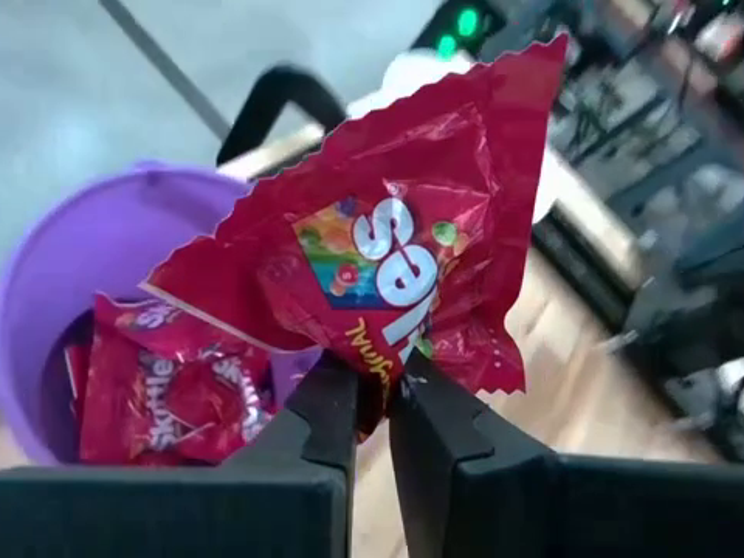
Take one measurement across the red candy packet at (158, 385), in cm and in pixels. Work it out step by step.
Real span: about 8.5 cm
Edges: (89, 378), (260, 396)
Apparent span = sqrt((260 - 89)^2 + (396 - 378)^2) = 172 px
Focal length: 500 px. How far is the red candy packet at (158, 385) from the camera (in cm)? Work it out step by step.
Distance = focal length * real span / apparent span = 500 * 8.5 / 172 = 24.7 cm
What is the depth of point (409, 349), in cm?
9.1
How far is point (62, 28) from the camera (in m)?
1.450
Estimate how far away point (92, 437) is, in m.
0.238
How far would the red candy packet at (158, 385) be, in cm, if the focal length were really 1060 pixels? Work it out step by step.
Distance = focal length * real span / apparent span = 1060 * 8.5 / 172 = 52.4 cm
